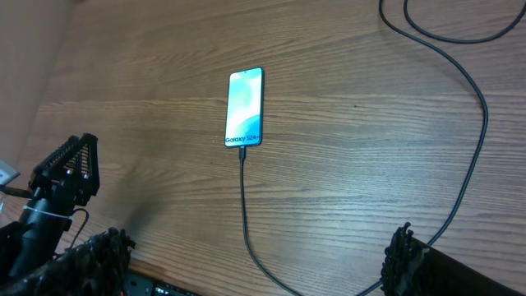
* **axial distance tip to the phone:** 40.0 cm
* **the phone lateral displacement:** left by 3.5 cm
